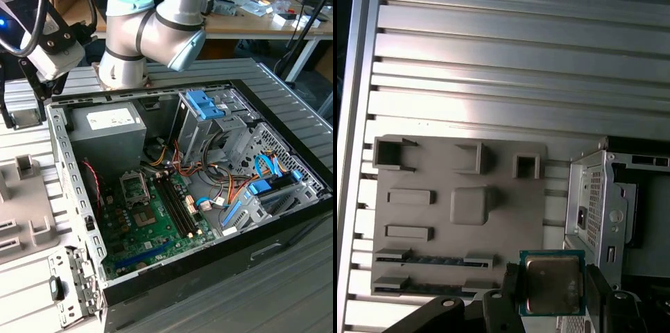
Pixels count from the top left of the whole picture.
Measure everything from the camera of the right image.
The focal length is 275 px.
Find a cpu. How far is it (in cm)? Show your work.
Location: (551, 283)
Opposite edges: (552, 249), (552, 315)
Apparent span = 315 − 249 = 66 px
Actual span ≈ 3.7 cm
Depth = focal length × actual span ÷ apparent span = 275 × 3.7 ÷ 66 = 15.4 cm
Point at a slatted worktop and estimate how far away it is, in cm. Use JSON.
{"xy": [555, 69], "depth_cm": 37.3}
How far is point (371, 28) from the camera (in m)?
0.370
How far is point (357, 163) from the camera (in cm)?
36.4
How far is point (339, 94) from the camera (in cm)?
118.7
